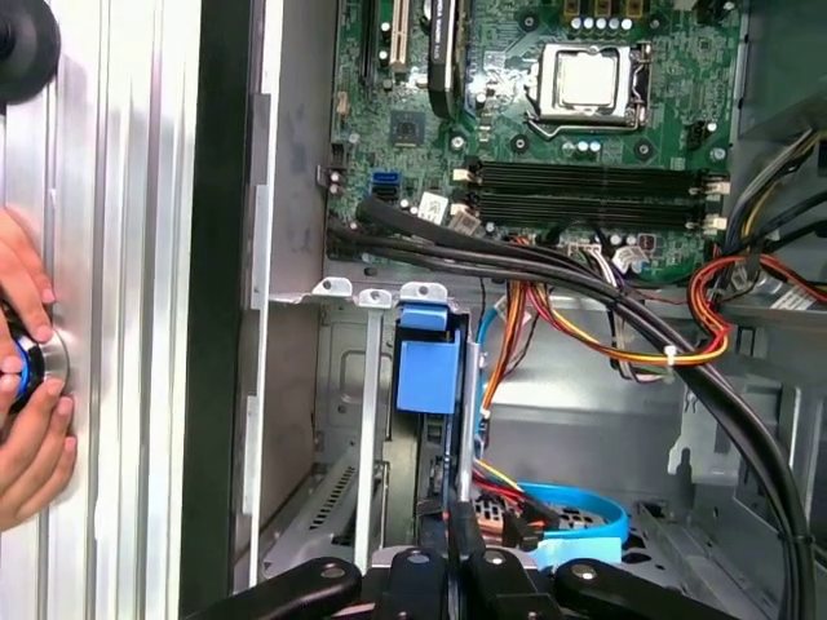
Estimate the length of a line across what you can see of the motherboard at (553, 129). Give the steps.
Actual size ≈ 24.6 cm
Opposite edges: (333, 113), (729, 143)
Size in the image = √((729 - 333)² + (143 - 113)²) = 397 px
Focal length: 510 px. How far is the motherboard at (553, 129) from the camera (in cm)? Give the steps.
Distance = focal length × actual size / size in the image = 510 × 24.6 / 397 = 31.6 cm
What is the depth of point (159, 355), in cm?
36.9
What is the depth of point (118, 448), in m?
0.376
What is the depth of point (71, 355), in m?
0.376
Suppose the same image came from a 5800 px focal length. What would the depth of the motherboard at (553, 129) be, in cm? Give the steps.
Distance = focal length × actual size / size in the image = 5800 × 24.6 / 397 = 359.4 cm
